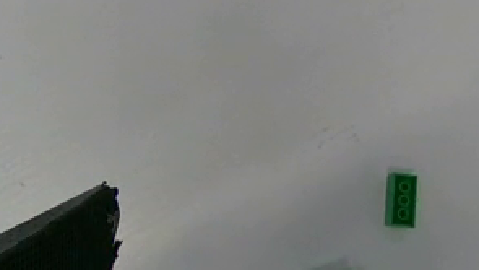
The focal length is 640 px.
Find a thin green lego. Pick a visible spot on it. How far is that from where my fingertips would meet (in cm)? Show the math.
Where the fingertips would meet: at (298, 200), depth ≈ 14.9 cm
Thin green lego: at (400, 213), depth ≈ 38.1 cm
Ahead = object depth - fingertip depth = 38.1 - 14.9 = 23.2 cm
Right of the fingertips ≈ 5.1 cm
Down from the fingertips ≈ 3.6 cm
Straight-line distance = √(ahead² + right² + down²) = √(23.2² + 5.1² + 3.6²) = 24.0 cm
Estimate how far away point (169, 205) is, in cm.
35.8
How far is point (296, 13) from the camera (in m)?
0.398
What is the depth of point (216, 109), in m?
0.375
